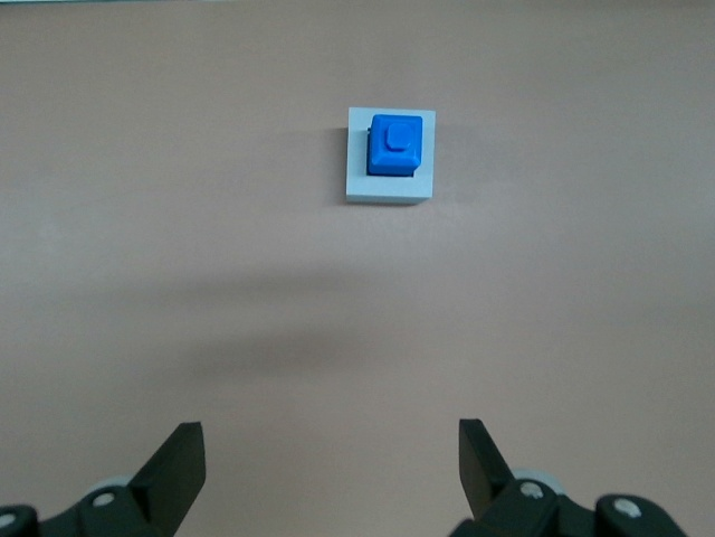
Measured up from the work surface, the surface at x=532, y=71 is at 0 mm.
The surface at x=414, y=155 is 124 mm above the work surface.
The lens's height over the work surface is 522 mm.
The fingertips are 370 mm off the work surface.
